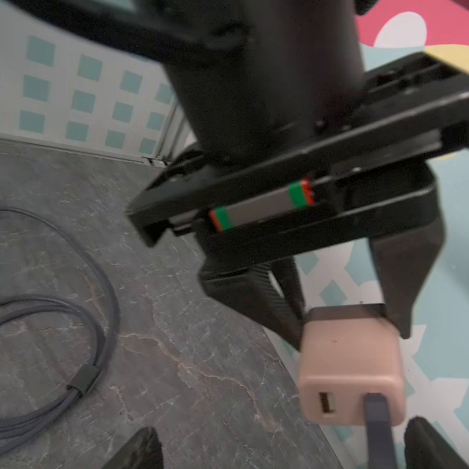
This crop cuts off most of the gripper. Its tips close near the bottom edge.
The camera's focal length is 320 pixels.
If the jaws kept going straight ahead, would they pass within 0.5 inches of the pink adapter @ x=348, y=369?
No
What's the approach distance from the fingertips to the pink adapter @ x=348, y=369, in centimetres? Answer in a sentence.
The approach depth from the fingertips to the pink adapter @ x=348, y=369 is about 3.0 centimetres.
